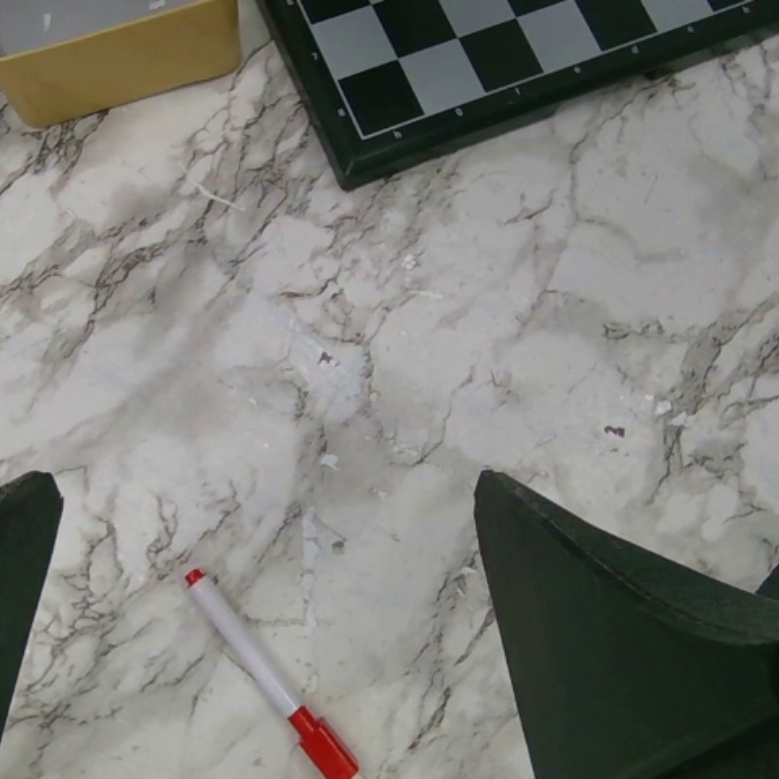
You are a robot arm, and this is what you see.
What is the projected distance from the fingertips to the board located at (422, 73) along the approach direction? 24.9 cm
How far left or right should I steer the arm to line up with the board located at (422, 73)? 6.8 cm right
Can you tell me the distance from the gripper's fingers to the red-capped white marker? 18.1 cm
